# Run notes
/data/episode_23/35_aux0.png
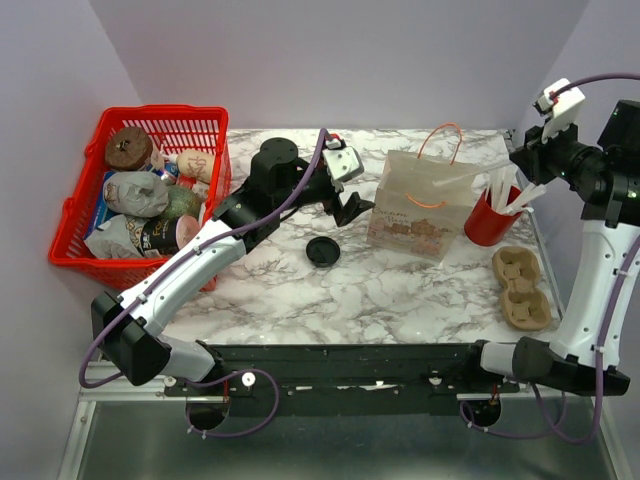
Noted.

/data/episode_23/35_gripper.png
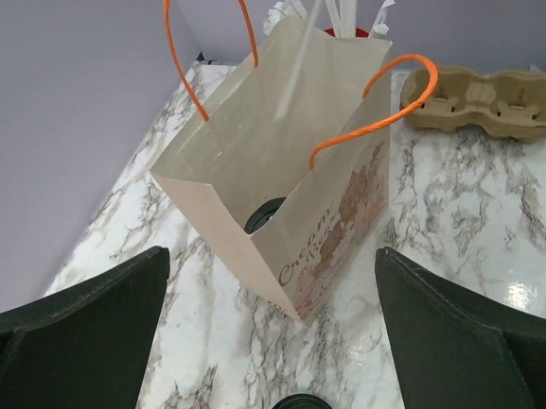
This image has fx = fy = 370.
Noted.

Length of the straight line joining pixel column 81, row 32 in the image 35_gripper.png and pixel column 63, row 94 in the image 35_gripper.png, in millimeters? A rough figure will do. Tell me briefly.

Close to 104 mm.

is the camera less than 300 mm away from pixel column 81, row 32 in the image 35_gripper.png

no

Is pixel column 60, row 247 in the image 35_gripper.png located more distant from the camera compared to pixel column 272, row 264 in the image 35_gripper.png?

yes

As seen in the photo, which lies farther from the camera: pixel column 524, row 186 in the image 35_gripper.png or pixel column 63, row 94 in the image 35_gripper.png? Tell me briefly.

Pixel column 63, row 94 in the image 35_gripper.png lies farther out.

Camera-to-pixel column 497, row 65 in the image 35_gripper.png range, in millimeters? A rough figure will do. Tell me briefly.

Pixel column 497, row 65 in the image 35_gripper.png sits about 633 mm away.

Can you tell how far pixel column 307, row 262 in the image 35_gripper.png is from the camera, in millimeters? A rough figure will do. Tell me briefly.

That's 347 mm.

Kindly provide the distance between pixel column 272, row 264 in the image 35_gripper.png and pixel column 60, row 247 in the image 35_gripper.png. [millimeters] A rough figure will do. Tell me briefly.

Just about 488 mm.

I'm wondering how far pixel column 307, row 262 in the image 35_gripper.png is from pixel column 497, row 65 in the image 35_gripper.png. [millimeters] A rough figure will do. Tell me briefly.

Just about 548 mm.

